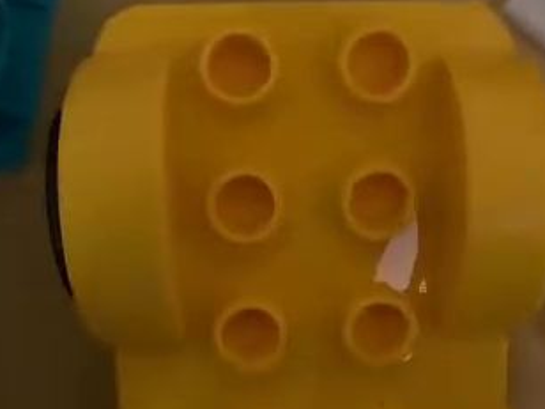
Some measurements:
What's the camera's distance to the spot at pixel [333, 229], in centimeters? ~8.2 cm
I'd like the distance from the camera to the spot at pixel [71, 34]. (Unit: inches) ~4.2 in
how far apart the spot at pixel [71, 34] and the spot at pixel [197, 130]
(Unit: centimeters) ~3.7 cm
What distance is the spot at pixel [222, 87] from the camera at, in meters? ~0.080 m
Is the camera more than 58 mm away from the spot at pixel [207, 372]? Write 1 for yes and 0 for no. 1
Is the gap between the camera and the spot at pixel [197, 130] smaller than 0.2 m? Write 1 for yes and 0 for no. 1
